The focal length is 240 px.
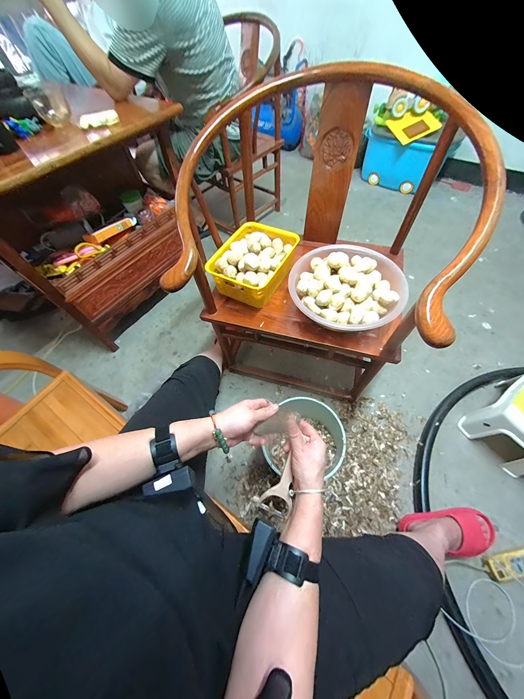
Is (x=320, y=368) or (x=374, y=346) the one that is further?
(x=320, y=368)

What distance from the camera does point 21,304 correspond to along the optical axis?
4.067 ft

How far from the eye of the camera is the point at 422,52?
1521mm

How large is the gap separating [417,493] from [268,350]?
0.741 metres

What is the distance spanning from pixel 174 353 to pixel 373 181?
177.1 cm

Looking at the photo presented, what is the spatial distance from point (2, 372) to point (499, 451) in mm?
2033

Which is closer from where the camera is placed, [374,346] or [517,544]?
[374,346]

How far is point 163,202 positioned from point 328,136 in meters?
0.718

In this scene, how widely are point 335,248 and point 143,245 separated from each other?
780 millimetres

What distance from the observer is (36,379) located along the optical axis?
111.5 cm

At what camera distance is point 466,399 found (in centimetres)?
93.1

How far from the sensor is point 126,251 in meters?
0.966

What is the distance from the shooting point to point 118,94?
2.606 feet

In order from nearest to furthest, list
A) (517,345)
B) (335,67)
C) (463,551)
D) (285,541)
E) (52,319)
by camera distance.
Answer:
(285,541) < (335,67) < (463,551) < (517,345) < (52,319)

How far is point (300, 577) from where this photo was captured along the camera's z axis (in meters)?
0.319

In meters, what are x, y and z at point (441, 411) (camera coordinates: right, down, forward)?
(0.670, 0.231, 0.898)

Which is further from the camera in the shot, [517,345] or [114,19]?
[517,345]

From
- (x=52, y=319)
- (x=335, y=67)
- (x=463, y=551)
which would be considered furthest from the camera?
(x=52, y=319)

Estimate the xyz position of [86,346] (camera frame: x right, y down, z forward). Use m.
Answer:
(-0.875, -0.017, 1.199)

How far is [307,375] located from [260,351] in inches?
9.39

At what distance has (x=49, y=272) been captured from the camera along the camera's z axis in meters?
0.923

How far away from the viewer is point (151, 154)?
1.080 metres

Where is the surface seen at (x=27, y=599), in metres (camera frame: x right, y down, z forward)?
(-0.158, 0.168, 0.161)
